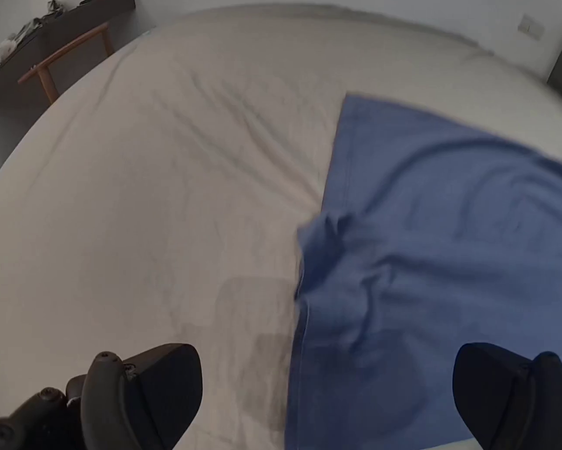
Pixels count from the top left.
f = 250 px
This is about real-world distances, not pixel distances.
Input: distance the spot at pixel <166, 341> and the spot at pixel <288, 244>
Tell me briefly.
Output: Around 11.4 centimetres.
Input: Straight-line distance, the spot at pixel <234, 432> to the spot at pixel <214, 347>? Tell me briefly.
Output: Just about 5.6 centimetres.
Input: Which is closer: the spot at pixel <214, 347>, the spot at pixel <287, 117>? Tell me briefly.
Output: The spot at pixel <214, 347>, by the look of it.
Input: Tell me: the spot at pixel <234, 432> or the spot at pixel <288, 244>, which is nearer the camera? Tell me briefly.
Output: The spot at pixel <234, 432> sits closer.
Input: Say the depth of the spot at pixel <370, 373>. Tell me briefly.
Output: Somewhere near 13.0 centimetres.
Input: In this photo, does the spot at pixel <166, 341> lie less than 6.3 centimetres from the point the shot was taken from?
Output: No
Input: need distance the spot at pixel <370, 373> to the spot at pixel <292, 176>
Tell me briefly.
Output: About 17.4 centimetres.
